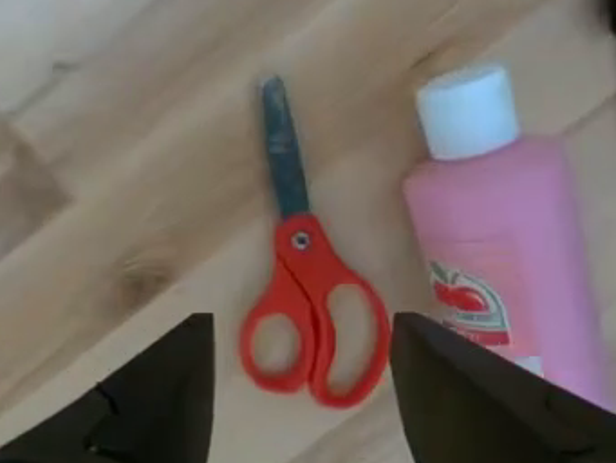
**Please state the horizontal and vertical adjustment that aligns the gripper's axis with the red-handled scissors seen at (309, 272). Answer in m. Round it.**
0.01 metres right / 0.03 metres down.

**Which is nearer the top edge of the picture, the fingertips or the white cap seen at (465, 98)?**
The white cap seen at (465, 98).

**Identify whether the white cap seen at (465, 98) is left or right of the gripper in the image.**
Right.

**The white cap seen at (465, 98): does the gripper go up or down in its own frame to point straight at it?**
Up.

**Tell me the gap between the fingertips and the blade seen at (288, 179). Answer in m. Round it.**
About 0.10 metres.

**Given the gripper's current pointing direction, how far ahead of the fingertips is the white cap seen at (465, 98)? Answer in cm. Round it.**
8 centimetres forward.

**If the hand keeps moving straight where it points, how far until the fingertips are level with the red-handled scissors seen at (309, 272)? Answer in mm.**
About 97 millimetres.

